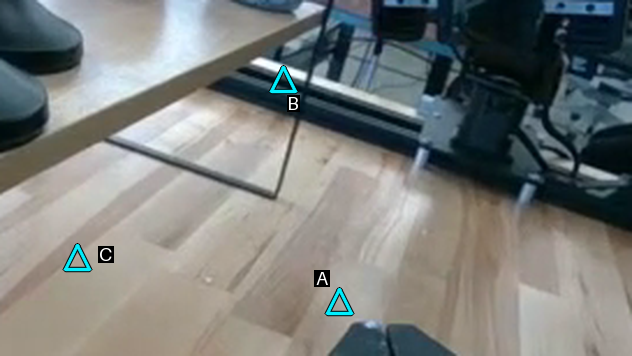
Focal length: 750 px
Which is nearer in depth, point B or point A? Point A
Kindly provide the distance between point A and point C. 161 mm
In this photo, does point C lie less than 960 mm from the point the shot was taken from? Yes
